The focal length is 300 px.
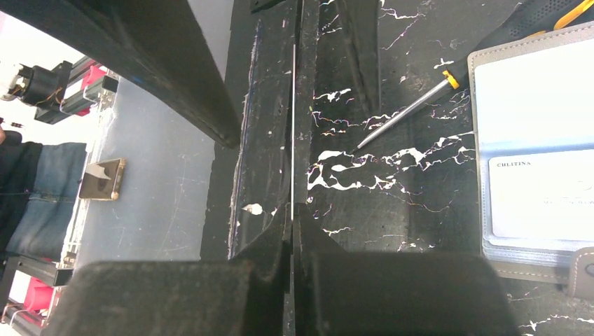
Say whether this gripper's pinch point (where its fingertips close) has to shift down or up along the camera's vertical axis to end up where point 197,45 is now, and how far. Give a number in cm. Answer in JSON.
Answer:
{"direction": "up", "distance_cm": 6.7}

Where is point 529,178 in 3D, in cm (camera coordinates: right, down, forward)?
(14.6, 0.4, 18.9)

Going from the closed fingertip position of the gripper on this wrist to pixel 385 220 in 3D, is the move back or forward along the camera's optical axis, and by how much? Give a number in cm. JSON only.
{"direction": "forward", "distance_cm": 10.4}

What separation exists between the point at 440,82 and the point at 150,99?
51.2 cm

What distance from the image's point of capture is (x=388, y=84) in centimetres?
28.1

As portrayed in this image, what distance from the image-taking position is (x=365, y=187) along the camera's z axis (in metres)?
0.270

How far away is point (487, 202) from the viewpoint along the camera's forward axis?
7.81 inches

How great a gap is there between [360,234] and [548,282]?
128 millimetres

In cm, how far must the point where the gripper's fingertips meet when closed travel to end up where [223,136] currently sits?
5.2

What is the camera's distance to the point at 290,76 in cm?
36.2

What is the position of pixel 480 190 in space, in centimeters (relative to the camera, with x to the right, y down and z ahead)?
(12.8, 1.4, 21.1)

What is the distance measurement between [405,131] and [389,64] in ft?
0.237

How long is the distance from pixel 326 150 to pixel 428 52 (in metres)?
0.126

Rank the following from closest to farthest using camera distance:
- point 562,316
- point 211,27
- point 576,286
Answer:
1. point 576,286
2. point 562,316
3. point 211,27

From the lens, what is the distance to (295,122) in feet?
1.116

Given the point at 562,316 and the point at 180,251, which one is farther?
the point at 180,251

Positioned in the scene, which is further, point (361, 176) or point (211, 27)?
point (211, 27)

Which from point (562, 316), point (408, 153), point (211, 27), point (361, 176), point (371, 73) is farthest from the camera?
point (211, 27)

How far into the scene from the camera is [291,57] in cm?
36.8

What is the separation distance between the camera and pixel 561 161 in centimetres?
18.3

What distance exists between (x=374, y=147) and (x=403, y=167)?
0.033 m

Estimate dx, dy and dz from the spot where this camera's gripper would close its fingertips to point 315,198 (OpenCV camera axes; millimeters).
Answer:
(20, 8, 150)

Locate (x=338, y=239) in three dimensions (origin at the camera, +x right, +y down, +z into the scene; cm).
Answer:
(3.7, 6.1, 27.4)

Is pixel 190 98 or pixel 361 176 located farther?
pixel 361 176

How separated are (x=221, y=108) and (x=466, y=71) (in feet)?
0.634

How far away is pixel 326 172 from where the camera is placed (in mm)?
298

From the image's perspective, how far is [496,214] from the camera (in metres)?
0.192
